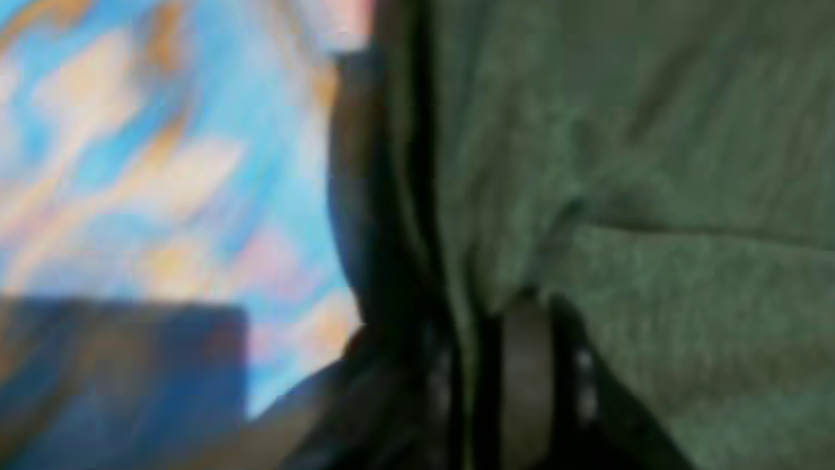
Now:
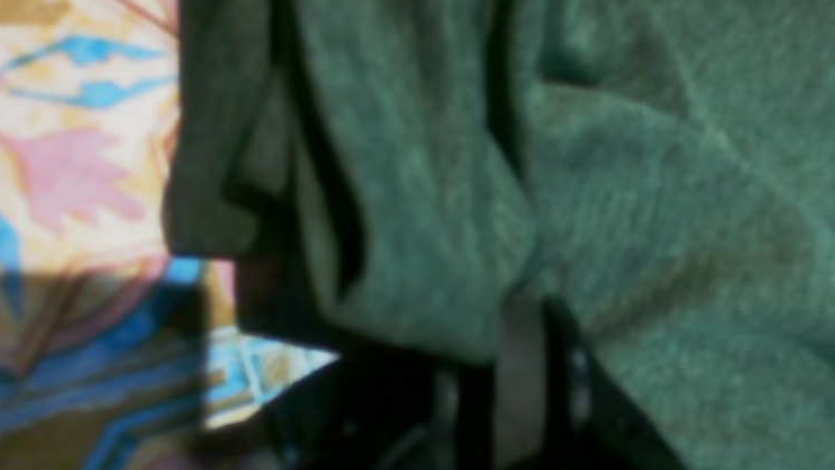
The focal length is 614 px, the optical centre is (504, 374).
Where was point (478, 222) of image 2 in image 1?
moved
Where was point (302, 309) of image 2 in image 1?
moved
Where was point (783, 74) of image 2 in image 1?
out of view
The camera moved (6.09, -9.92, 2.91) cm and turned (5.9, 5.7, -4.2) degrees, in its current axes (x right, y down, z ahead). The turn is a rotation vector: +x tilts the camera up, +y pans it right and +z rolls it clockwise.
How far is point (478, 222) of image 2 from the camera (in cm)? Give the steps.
In image 1: it moved, so can't triangulate
Estimated depth: about 10.6 cm
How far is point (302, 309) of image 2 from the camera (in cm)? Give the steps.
In image 1: it moved, so can't triangulate
Estimated depth: about 10.0 cm
